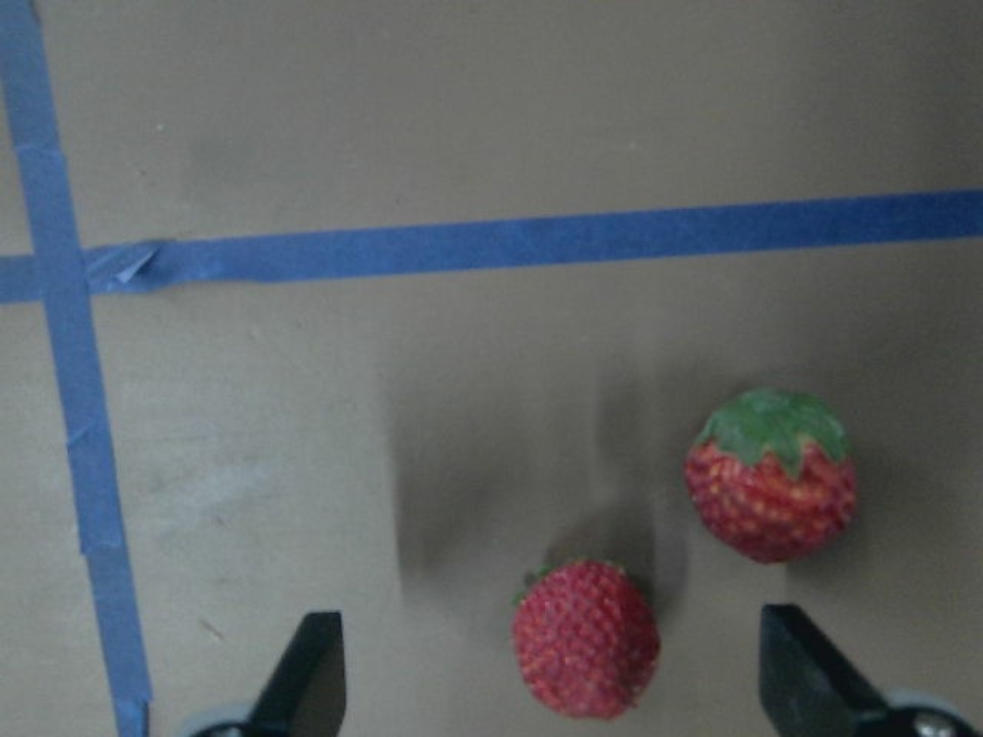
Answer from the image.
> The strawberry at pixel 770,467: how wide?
0.031 meters wide.
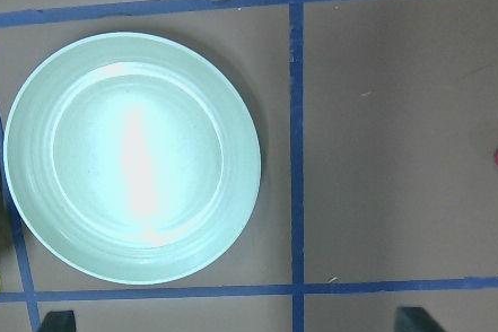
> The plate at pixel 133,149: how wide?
0.193 meters wide.
